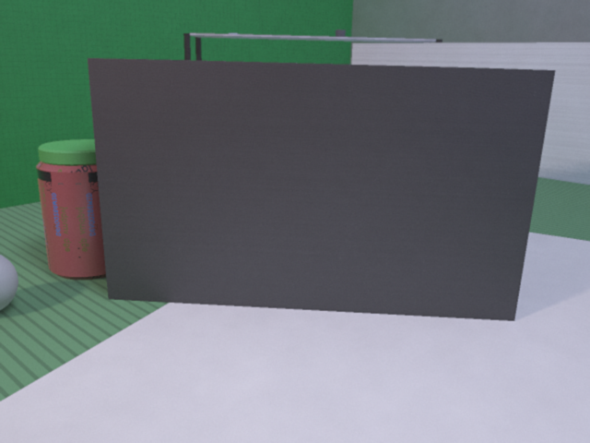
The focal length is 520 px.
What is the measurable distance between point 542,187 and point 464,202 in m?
0.660

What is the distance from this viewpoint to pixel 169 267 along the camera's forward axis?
1.594 ft

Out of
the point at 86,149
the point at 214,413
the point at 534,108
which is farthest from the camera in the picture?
the point at 86,149

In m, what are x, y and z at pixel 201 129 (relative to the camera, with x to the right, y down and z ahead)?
(-0.080, -0.078, 0.447)

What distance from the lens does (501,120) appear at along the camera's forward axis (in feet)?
1.401

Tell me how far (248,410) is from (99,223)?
274mm

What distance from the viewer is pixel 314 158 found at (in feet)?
1.466

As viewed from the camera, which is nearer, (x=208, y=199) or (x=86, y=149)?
(x=208, y=199)

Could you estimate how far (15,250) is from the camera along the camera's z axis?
619 mm

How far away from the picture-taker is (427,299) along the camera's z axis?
47.7cm

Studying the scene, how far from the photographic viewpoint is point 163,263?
48.5cm

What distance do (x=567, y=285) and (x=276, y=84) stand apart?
0.378 m

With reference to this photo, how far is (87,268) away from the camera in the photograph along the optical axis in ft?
1.749

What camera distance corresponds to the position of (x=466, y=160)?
43.8 centimetres

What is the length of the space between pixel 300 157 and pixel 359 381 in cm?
18.9

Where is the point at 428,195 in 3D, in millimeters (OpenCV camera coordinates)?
(114, -23, 449)

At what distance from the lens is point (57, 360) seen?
39.8cm

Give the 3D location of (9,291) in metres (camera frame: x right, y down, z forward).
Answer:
(-0.248, 0.061, 0.455)

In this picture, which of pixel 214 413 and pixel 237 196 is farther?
pixel 237 196

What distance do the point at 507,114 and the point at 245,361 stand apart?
288 millimetres

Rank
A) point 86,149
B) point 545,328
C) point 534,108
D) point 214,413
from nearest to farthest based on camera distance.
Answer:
point 214,413, point 534,108, point 545,328, point 86,149

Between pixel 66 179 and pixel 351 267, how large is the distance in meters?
0.285
